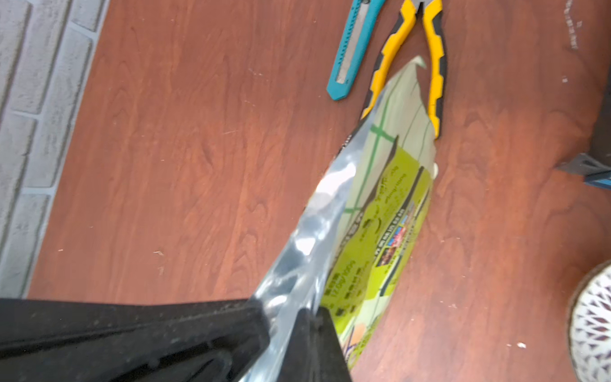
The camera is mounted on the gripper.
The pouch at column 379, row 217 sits 0.116 metres from the camera.
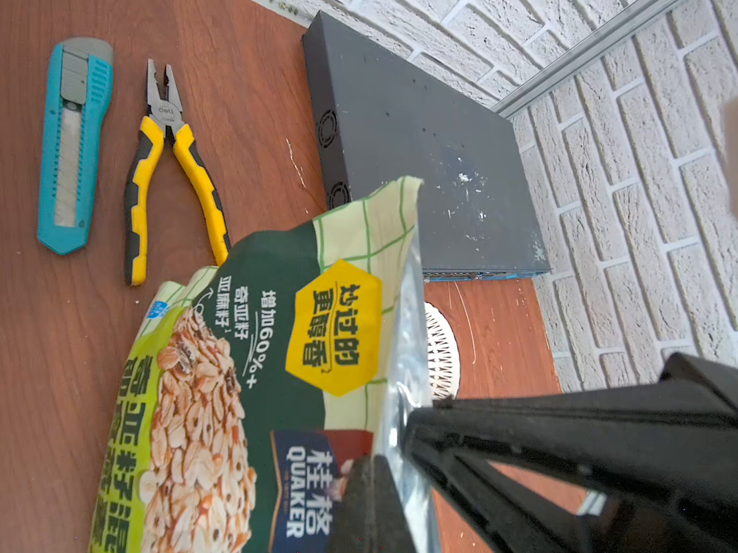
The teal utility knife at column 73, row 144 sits 0.234 metres from the camera.
